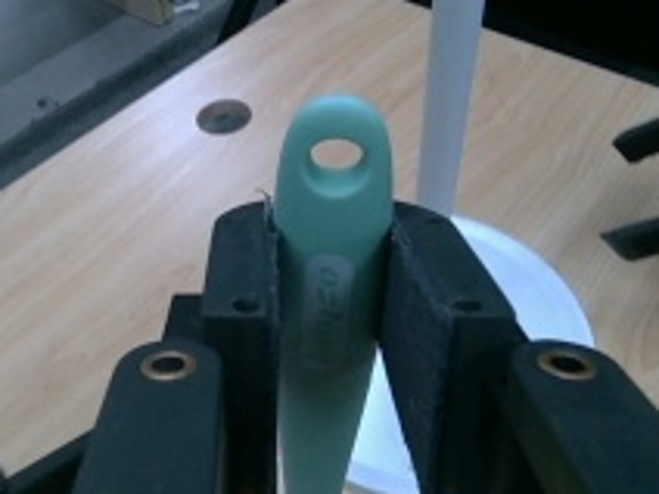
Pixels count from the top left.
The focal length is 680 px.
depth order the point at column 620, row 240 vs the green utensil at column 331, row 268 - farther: the point at column 620, row 240
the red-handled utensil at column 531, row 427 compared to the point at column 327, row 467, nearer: no red-handled utensil in view
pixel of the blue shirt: blue shirt not found
